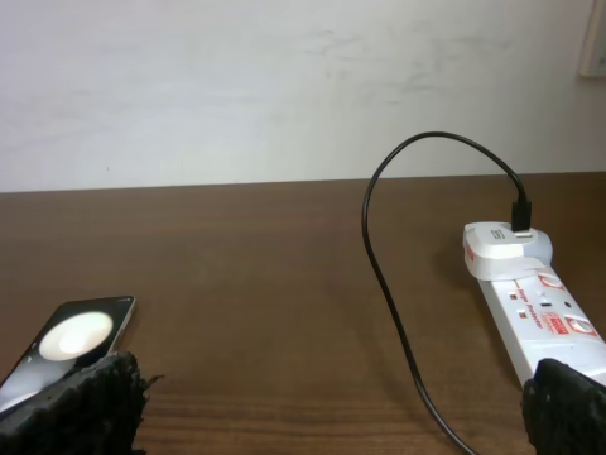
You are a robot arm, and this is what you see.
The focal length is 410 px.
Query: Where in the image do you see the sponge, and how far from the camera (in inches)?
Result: There isn't a sponge in this view.
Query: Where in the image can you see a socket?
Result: [532, 301]
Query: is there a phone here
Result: yes
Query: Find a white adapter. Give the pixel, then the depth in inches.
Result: [508, 247], 13.0 inches
